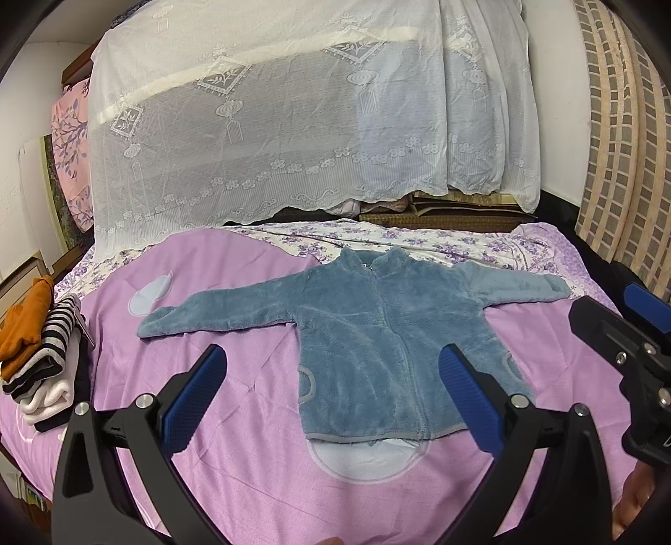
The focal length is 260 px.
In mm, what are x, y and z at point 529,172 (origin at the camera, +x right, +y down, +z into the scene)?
(759, -399, 715)

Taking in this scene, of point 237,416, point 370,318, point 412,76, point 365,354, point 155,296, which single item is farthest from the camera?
point 412,76

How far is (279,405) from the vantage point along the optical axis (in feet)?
1.011

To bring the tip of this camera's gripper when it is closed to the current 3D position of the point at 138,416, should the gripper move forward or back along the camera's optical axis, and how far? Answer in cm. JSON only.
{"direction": "back", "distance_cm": 7.7}

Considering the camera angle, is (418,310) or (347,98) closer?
(418,310)

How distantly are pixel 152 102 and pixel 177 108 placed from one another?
0.133 meters

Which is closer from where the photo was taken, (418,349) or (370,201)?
(418,349)

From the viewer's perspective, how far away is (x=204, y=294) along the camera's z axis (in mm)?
487

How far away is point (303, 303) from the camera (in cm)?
47.3

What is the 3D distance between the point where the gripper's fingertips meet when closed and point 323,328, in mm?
285

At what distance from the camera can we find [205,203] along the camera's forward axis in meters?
0.853

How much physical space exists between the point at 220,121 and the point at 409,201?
0.718 meters

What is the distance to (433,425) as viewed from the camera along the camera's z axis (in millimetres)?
256

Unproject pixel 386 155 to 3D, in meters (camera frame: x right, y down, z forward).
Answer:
(0.171, -0.380, 0.743)

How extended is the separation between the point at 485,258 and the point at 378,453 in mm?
524

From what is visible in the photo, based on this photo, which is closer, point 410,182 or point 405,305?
point 405,305

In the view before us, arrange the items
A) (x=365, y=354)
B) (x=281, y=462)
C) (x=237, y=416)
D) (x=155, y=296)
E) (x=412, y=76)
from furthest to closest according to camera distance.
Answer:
1. (x=412, y=76)
2. (x=155, y=296)
3. (x=365, y=354)
4. (x=237, y=416)
5. (x=281, y=462)

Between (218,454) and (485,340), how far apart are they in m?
0.421

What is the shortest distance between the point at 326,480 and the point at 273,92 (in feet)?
3.157

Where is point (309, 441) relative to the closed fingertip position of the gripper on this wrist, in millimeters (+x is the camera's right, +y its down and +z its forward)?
(-26, 159, 126)

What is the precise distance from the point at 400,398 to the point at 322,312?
209 millimetres

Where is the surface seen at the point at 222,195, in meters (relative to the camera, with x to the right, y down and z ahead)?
(-0.396, -0.293, 0.846)

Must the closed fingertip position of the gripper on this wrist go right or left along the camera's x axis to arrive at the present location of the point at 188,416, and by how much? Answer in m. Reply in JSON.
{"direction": "left", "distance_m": 0.049}

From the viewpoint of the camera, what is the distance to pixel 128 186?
758mm

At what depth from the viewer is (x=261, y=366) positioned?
367 mm

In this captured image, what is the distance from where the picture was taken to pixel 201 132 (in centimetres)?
71.9

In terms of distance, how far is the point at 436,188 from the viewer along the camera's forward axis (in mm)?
747
